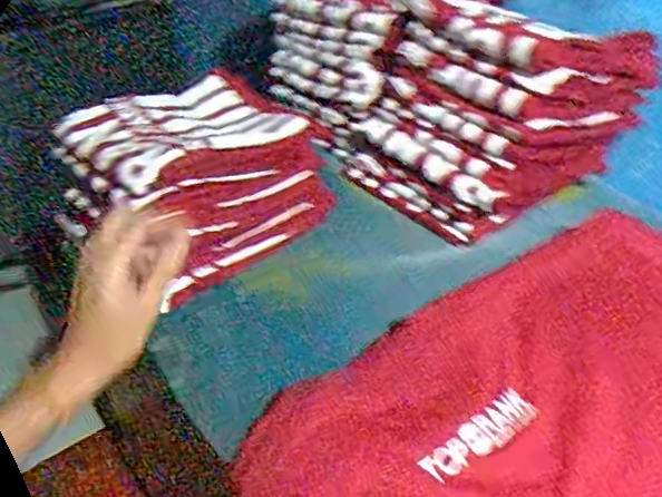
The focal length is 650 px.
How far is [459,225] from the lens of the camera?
2.690ft

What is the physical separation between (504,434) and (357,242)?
0.329 meters

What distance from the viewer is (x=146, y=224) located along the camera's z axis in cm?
69.3

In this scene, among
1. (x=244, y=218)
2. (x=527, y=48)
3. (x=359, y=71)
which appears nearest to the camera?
(x=527, y=48)

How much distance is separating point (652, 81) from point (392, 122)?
31.0 centimetres

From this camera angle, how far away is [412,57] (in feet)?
2.544

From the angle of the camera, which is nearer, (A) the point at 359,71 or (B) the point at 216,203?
(B) the point at 216,203

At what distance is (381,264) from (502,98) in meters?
0.260

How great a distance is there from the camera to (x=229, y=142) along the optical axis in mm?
697

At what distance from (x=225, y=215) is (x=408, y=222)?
25.2cm

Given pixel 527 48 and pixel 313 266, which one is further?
pixel 313 266

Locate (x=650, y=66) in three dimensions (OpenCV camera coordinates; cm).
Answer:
(37.1, -21.2, 75.9)

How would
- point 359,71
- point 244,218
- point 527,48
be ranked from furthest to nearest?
point 359,71 > point 244,218 > point 527,48

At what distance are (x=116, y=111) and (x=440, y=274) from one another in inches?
17.77

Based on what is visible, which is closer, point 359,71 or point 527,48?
point 527,48

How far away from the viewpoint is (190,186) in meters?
0.680

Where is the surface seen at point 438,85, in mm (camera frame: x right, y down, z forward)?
(124, -188, 752)

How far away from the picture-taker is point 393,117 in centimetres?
83.6

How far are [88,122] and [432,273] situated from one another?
0.465 metres

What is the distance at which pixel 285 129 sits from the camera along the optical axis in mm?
739

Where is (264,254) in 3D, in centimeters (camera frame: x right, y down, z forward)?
(-8.1, 0.7, 79.4)

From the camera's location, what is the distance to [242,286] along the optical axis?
77.9 centimetres

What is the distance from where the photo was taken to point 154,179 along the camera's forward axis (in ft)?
2.156
